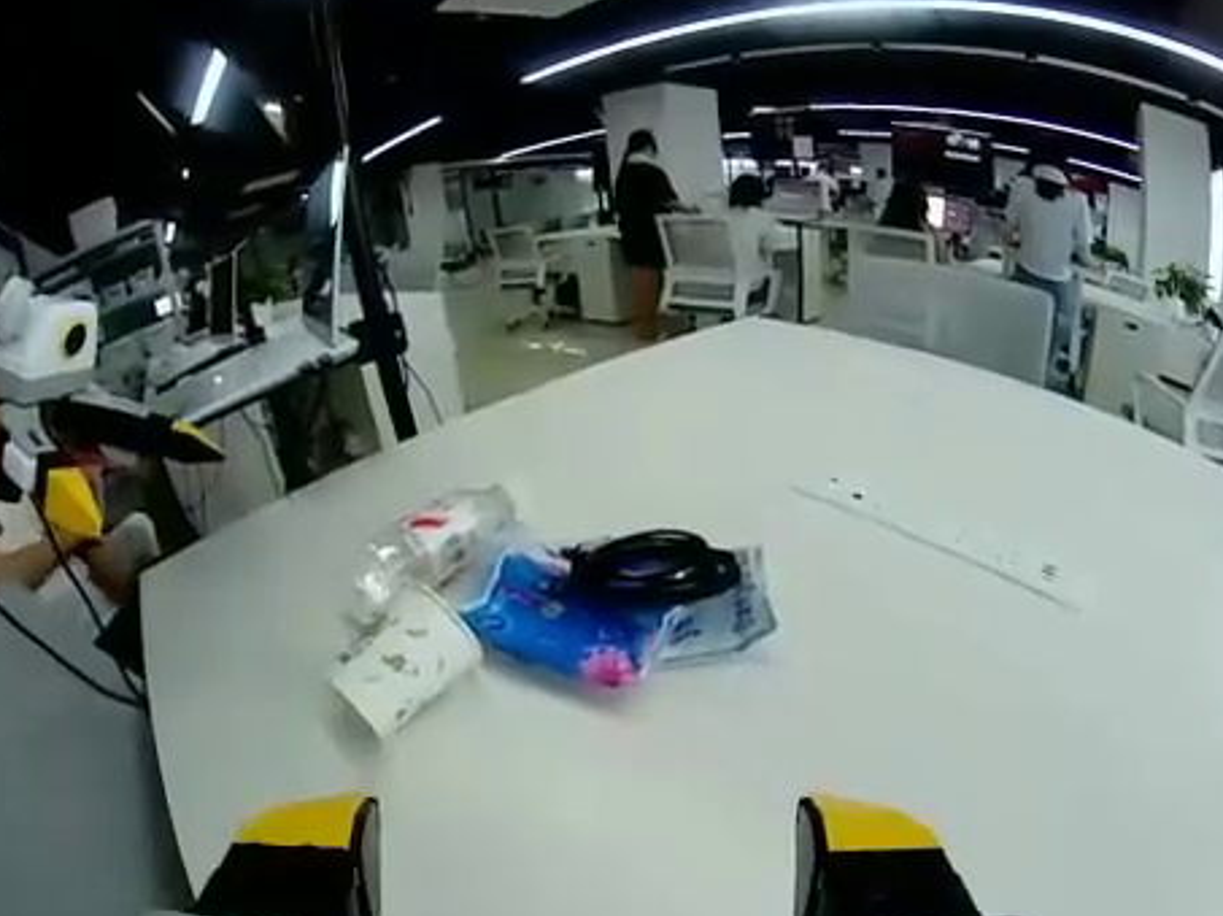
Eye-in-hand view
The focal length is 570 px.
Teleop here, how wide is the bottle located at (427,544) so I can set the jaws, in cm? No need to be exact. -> 6
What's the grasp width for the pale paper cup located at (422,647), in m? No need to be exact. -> 0.05
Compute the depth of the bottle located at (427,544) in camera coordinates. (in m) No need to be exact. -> 0.42
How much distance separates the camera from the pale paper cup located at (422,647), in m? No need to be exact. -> 0.32
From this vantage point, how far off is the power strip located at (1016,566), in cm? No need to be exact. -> 37
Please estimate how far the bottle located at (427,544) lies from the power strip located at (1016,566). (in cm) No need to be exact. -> 48
